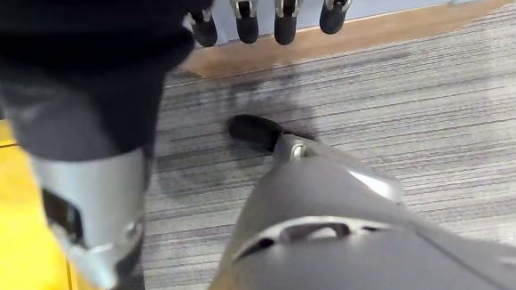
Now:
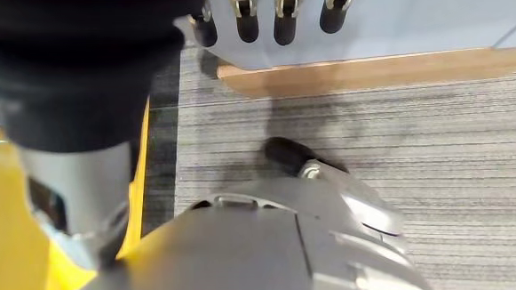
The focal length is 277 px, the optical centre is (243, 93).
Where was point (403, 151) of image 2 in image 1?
[364, 114]
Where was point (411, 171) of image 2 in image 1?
[373, 132]
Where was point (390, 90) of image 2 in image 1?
[349, 54]
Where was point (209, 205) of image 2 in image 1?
moved
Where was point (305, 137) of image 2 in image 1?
[269, 111]
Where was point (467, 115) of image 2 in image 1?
[421, 71]
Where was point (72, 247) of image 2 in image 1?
on the gripper
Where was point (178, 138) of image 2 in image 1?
hidden
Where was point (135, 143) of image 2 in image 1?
on the gripper
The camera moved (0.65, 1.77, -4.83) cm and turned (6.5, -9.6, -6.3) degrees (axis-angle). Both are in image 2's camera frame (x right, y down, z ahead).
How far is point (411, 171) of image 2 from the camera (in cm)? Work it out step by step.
Match in image 1: (373, 132)
Lens distortion: small
Corrected for the turn = (373, 132) rotated by (-6.5, 9.6, 6.3) degrees = (432, 189)
Shift in x = 432 - 411 = 21 px
Pixels from centre = 432 - 243 = 189 px
Depth = (focal length × move right - pixels from centre × move ahead) / shift = (277 × 0.65 - 189 × (-4.83)) / 21 = (180.05 - (-912.87)) / 21 = 1092.92 / 21 = 52.0 cm
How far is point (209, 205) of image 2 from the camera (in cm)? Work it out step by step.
Match in image 1: it moved, so can't triangulate
Estimated depth ≈ 18.2 cm
